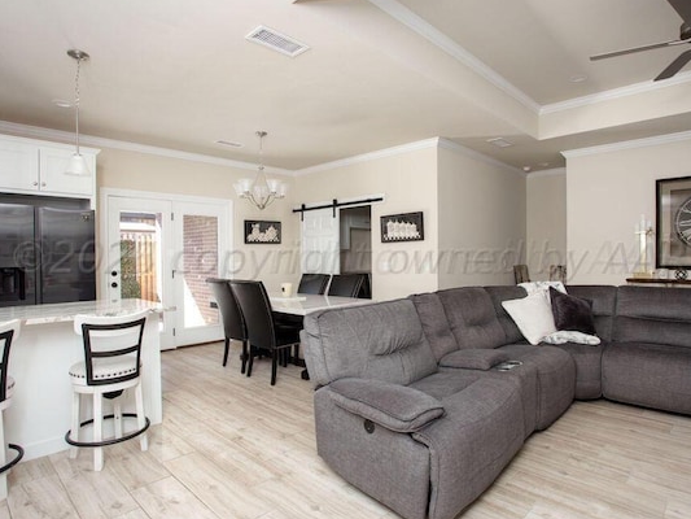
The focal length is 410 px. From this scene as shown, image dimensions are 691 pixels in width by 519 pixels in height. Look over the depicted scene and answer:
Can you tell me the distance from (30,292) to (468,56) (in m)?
4.60

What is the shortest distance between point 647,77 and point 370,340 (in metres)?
3.95

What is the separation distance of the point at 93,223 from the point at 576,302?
4817mm

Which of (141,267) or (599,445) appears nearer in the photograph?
(599,445)

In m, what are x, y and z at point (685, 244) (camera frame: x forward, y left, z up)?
(4.58, -3.84, 0.17)

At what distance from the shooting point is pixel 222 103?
384cm

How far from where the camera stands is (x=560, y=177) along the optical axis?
6.65 m

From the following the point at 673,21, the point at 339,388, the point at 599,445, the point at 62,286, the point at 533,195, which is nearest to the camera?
the point at 339,388

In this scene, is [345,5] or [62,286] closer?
[345,5]

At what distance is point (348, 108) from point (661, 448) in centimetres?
357

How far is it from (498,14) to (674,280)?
3402 mm

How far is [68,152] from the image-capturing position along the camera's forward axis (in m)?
4.17

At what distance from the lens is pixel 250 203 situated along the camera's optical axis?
640 centimetres

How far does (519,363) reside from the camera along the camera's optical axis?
2.73m

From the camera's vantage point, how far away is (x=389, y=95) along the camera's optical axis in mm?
3607

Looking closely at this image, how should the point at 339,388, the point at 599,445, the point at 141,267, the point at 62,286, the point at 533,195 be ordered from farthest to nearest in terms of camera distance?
the point at 533,195 > the point at 141,267 > the point at 62,286 > the point at 599,445 > the point at 339,388

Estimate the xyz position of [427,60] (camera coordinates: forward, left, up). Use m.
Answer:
(3.22, -0.64, 1.57)

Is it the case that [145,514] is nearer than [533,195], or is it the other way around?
[145,514]

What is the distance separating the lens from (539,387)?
2716 millimetres

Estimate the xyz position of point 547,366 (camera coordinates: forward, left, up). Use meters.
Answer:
(2.85, -1.42, -0.75)

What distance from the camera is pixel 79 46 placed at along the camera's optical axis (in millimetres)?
2781

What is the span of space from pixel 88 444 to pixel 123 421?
58 cm

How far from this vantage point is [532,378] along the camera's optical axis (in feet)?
8.61
